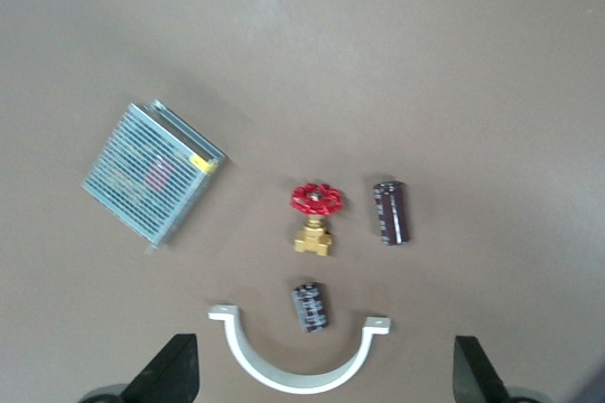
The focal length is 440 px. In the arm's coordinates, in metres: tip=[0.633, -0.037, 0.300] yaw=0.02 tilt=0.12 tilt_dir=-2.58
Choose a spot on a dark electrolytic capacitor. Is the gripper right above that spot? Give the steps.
Dark electrolytic capacitor: pixel (390, 190)
Going straight down, the gripper lands at: (372, 211)
Error right in the image ≈ 0.021 m
Error up in the image ≈ 0.026 m
Image right, in the arm's axes = (cos(yaw), sin(yaw)) = (cos(0.02), sin(0.02)) = (1.000, 0.020)
Image up, in the arm's axes = (-sin(yaw), cos(yaw)) = (-0.020, 1.000)
Move = error right × image right + error up × image up = 0.021 × (1.000, 0.020) + 0.026 × (-0.020, 1.000) = (0.020, 0.026) m
New position = tip + move = (0.633, -0.037) + (0.020, 0.026) = (0.653, -0.011) m
Length of the move = √(0.020² + 0.026²) = 0.033 m
Lined up (within 0.02 m)? 0.033 ≥ 0.02, so no
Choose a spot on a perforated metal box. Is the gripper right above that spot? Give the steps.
Perforated metal box: pixel (154, 168)
Going straight down, the gripper lands at: (372, 211)
Error right in the image ≈ -0.225 m
Error up in the image ≈ 0.052 m
Image right, in the arm's axes = (cos(yaw), sin(yaw)) = (cos(0.02), sin(0.02)) = (1.000, 0.020)
Image up, in the arm's axes = (-sin(yaw), cos(yaw)) = (-0.020, 1.000)
Move = error right × image right + error up × image up = -0.225 × (1.000, 0.020) + 0.052 × (-0.020, 1.000) = (-0.226, 0.048) m
New position = tip + move = (0.633, -0.037) + (-0.226, 0.048) = (0.407, 0.011) m
Length of the move = √((-0.226)² + 0.048²) = 0.231 m
Lined up (within 0.02 m)? 0.231 ≥ 0.02, so no
